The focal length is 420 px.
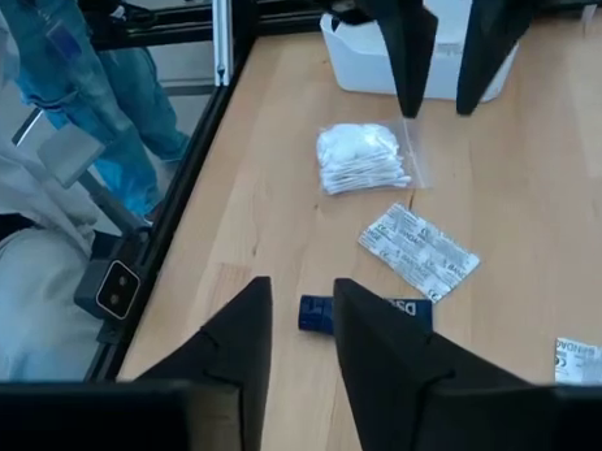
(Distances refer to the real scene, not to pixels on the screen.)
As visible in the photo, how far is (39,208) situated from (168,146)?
850mm

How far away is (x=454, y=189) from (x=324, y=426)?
0.239 meters

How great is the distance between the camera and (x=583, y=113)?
1.389ft

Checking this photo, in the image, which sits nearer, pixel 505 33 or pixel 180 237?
pixel 505 33

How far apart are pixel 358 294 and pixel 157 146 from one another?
4.967ft

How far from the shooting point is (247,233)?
41.8cm

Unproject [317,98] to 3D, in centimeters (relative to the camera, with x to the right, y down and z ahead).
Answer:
(1.9, -15.4, 51.2)

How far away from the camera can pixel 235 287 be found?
386mm

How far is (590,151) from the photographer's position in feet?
1.308

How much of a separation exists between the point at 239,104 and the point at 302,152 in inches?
5.10

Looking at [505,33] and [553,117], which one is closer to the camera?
[505,33]

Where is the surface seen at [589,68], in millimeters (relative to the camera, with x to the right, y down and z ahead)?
(295, -161, 455)

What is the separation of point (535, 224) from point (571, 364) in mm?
117

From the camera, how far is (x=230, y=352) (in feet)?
0.216

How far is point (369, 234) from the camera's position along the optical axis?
39.0 cm

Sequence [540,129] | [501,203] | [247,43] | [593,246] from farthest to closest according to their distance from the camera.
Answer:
[247,43] > [540,129] > [501,203] > [593,246]

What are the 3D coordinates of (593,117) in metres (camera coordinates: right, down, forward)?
(0.275, -0.102, 0.419)

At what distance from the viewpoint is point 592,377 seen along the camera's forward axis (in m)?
0.299

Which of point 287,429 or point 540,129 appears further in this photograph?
point 540,129

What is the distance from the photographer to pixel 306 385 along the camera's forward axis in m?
0.327

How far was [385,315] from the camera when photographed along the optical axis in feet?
0.276

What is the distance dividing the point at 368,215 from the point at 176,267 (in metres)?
0.194

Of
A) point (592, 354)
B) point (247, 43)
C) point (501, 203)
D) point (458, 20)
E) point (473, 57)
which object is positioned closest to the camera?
point (473, 57)
